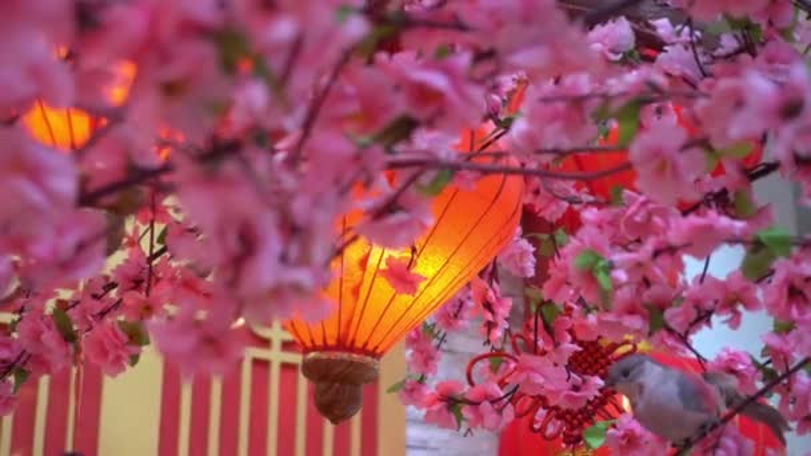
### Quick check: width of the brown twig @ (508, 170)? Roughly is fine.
4 millimetres

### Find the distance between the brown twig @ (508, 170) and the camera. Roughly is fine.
1232 millimetres

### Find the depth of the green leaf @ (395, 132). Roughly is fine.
1168 millimetres

